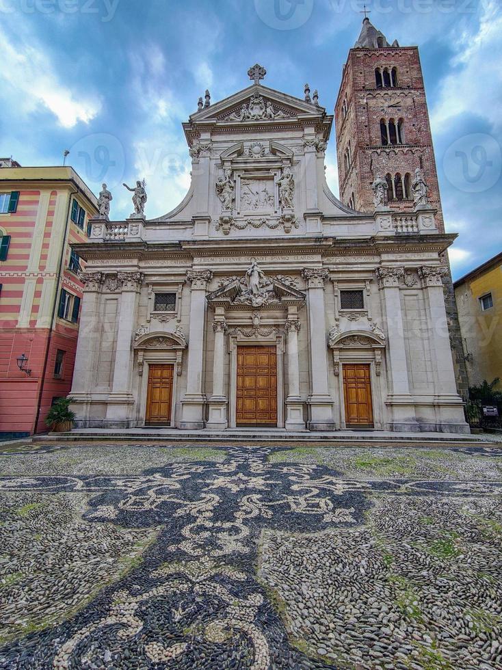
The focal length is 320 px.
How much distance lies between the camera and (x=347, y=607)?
2.26m

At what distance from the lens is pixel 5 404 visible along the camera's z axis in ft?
50.8

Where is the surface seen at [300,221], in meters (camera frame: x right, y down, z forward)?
(2.62, -6.03, 16.80)

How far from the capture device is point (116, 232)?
56.3 ft

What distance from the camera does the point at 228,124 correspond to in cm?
1808

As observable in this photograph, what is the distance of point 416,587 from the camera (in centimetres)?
252

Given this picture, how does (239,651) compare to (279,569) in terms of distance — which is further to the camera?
(279,569)

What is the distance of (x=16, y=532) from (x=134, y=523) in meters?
1.27

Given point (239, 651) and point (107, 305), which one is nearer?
point (239, 651)

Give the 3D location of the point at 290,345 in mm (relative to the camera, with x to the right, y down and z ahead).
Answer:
(1857, 501, 14992)

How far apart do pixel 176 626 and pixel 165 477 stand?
13.8ft

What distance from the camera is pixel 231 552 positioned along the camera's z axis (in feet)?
10.3

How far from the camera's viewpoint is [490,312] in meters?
20.2

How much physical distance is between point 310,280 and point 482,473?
10857 millimetres

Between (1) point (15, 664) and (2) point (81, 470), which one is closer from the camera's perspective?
(1) point (15, 664)

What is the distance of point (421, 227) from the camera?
16.0 m

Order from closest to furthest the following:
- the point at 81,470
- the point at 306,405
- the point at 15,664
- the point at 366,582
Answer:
the point at 15,664, the point at 366,582, the point at 81,470, the point at 306,405

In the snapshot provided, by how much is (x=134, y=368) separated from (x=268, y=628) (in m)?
14.9

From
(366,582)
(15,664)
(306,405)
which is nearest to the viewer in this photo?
(15,664)

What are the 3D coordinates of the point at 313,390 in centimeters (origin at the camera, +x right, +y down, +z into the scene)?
(287, 252, 1455)

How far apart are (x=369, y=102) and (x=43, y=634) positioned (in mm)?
34444

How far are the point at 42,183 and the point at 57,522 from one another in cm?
1995

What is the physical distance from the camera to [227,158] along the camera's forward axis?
699 inches
